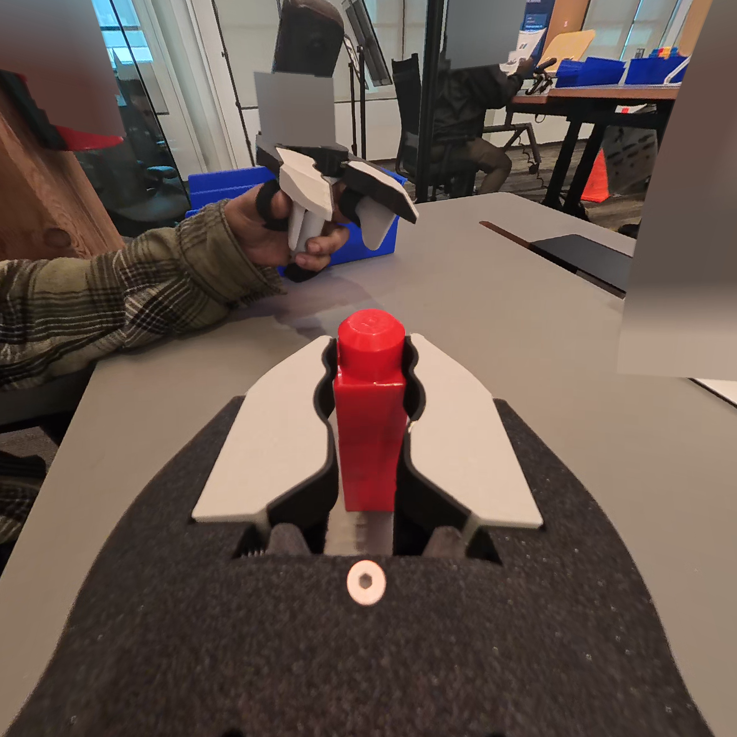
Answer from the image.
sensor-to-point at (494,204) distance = 25.9 inches
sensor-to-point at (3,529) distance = 9.4 inches
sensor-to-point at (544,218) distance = 22.9 inches
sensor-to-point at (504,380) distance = 11.0 inches
